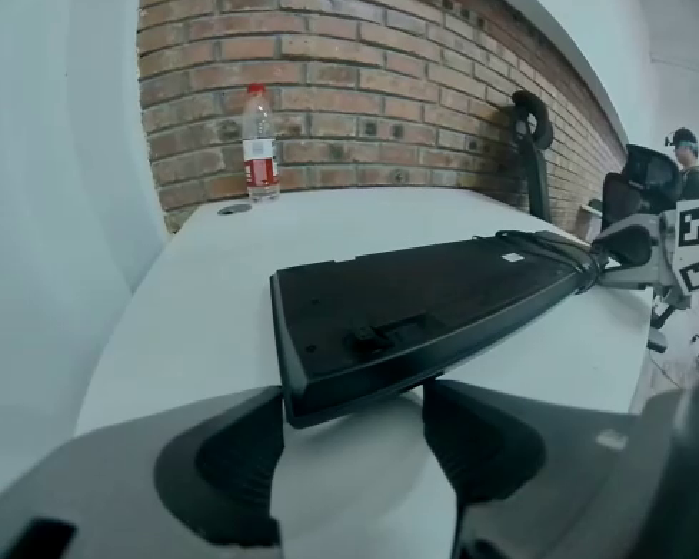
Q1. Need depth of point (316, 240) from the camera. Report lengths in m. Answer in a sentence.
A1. The camera is 0.265 metres from point (316, 240).

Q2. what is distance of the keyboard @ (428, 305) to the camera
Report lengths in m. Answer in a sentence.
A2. It's roughly 0.104 metres from the lens.

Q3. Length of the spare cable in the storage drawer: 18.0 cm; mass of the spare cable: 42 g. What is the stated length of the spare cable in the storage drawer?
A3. The stated length of the spare cable is 18.0 cm.

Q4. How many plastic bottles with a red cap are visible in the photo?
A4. One bottle.

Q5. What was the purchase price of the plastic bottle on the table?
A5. The photo cannot show its price.

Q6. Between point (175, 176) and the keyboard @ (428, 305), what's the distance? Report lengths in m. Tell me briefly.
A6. roughly 0.544 metres

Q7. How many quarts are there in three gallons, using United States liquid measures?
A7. Twelve quarts.

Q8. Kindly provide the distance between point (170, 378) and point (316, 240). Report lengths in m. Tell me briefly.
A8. Looks like 0.207 metres.

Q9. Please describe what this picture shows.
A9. A gripper's jaws are positioned at the near end of a black keyboard lying upside down on a white table, with a red-capped plastic bottle and a brick wall behind it.

